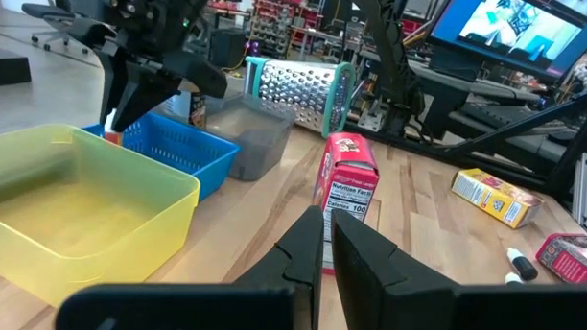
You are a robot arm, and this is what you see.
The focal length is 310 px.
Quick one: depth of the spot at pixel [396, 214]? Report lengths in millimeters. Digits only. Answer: 486
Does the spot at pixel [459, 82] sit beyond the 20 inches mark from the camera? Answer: yep
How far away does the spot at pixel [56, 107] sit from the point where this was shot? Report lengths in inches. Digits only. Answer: 76.9
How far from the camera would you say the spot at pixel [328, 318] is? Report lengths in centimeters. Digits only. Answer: 29.0
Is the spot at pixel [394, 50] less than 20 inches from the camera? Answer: nope
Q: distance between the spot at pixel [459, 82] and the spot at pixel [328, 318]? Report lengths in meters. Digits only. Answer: 1.002
